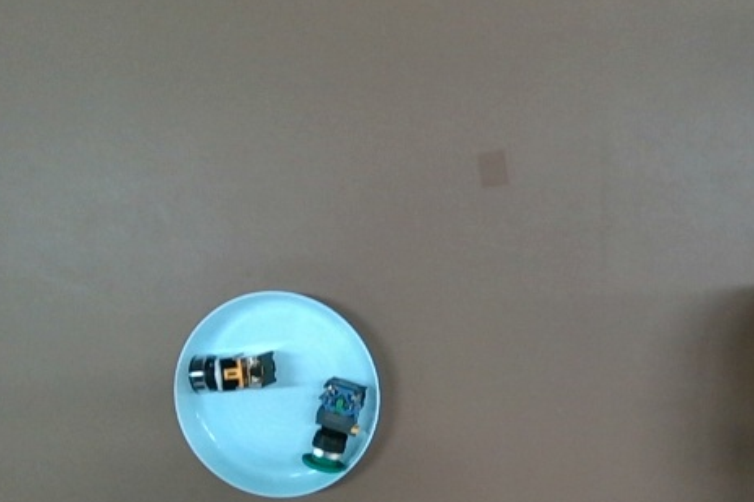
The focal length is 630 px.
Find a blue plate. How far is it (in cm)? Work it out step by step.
Position in the image: (249, 436)
Edges: (174, 394), (379, 394)
Apparent size = 379 - 174 = 205 px
Actual size ~ 18.5 cm
Depth = focal length * actual size / apparent size = 630 * 18.5 / 205 = 56.9 cm
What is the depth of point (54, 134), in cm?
56.8
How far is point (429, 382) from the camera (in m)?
0.569
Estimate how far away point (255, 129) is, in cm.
55.7
